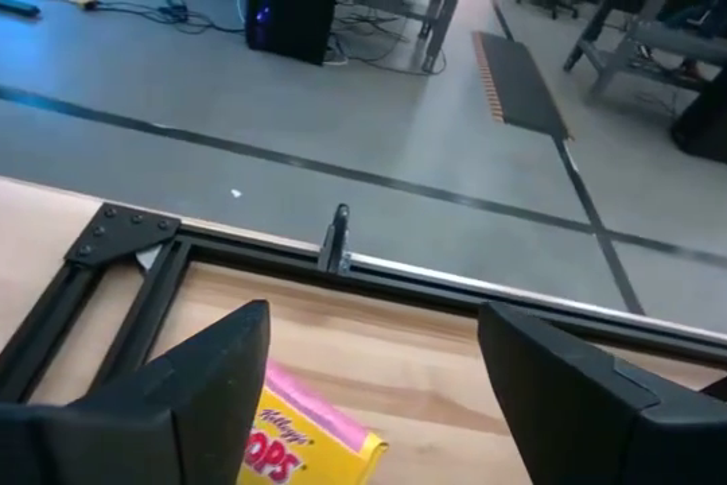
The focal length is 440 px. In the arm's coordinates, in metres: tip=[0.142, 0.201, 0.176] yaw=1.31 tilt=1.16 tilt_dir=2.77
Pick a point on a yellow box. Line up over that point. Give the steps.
Yellow box: pixel (313, 449)
Spot straight below the gripper: (323, 438)
Offset right in the picture ≈ -0.003 m
Offset up in the picture ≈ -0.003 m
Picture right, in the arm's axes = (cos(yaw), sin(yaw)) = (cos(1.31), sin(1.31)) = (0.258, 0.966)
Picture up, in the arm's axes = (-sin(yaw), cos(yaw)) = (-0.966, 0.258)
Move = offset right × picture right + offset up × picture up = -0.003 × (0.258, 0.966) + (-0.003) × (-0.966, 0.258) = (0.002, -0.004) m
New position = tip + move = (0.142, 0.201) + (0.002, -0.004) = (0.144, 0.197) m
Distance to move = √(0.002² + (-0.004)²) = 0.004 m
Lined up to begin with (within 0.02 m)? 0.004 < 0.02, so yes
